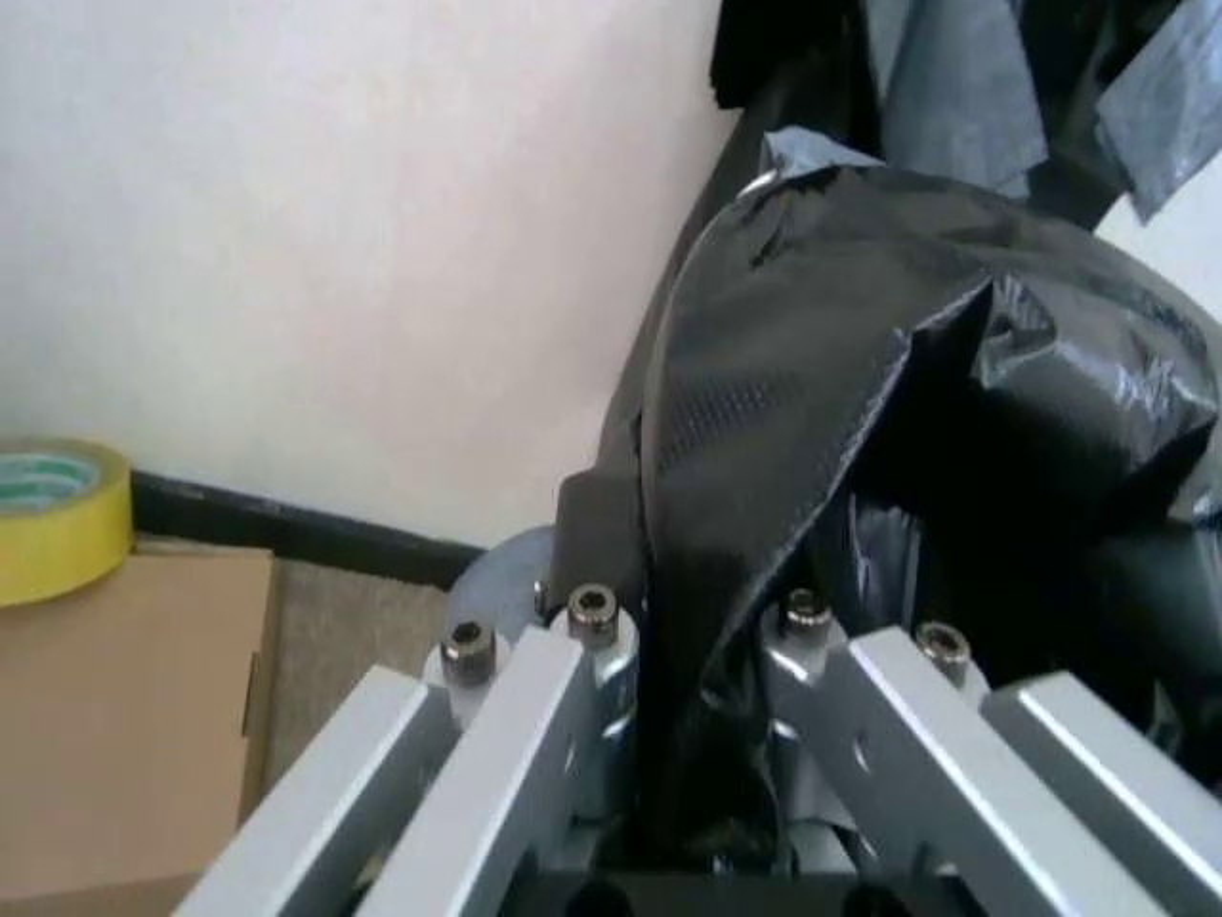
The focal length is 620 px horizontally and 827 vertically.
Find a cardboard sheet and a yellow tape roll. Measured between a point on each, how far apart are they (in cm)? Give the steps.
Cardboard sheet: pixel (115, 707), depth ~ 40.4 cm
Yellow tape roll: pixel (54, 512), depth ~ 40.6 cm
Gap across the image ~ 10.6 cm
Depth gap = 40.6 - 40.4 = 0.2 cm
Distance = sqrt(gap across the image**2 + depth gap**2) = sqrt(10.6**2 + 0.2**2) = 10.6 cm
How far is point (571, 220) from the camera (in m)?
0.398
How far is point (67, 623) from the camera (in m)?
0.418
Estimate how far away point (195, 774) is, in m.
0.401
